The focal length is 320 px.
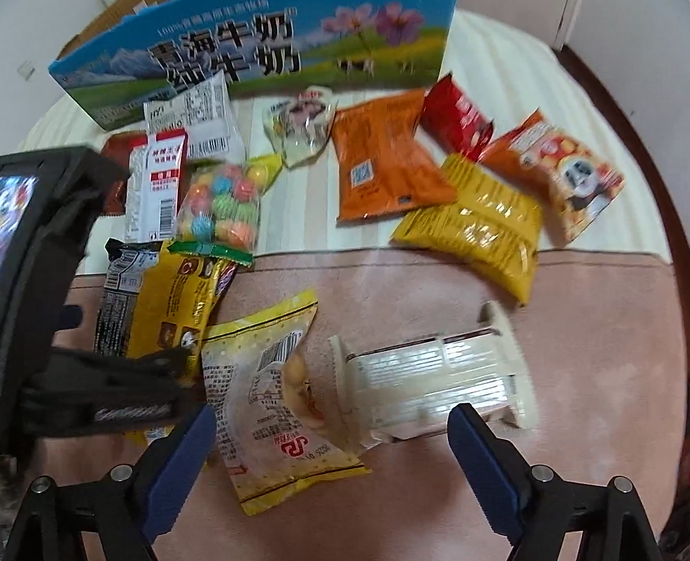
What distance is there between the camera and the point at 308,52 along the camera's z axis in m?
0.198

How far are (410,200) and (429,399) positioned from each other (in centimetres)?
12.0

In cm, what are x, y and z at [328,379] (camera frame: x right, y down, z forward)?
(-1.0, 5.9, 18.5)

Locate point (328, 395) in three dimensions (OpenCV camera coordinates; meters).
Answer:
(-0.009, 0.068, 0.182)

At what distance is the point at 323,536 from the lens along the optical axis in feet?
0.493

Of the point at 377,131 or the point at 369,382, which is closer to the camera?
the point at 369,382

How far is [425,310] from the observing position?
0.622ft

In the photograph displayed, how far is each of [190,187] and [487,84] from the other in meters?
0.272

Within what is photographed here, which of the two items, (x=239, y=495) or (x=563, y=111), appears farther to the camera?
(x=563, y=111)

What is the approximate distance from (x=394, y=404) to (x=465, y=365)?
1.72 inches

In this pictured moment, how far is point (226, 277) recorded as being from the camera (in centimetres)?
20.8

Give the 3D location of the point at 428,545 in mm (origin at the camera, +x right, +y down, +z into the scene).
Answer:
(54, 157, 139)

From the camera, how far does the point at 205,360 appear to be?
18.7cm

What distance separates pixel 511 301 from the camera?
0.182 m

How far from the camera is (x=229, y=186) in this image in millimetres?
219

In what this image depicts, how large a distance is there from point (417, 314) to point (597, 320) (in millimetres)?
133

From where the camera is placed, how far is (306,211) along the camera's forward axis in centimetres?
21.6

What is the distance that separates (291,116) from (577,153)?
21.8 cm

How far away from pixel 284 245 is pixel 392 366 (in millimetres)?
107

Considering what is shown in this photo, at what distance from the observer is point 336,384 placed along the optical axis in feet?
0.588

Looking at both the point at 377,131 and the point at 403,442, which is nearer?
the point at 403,442
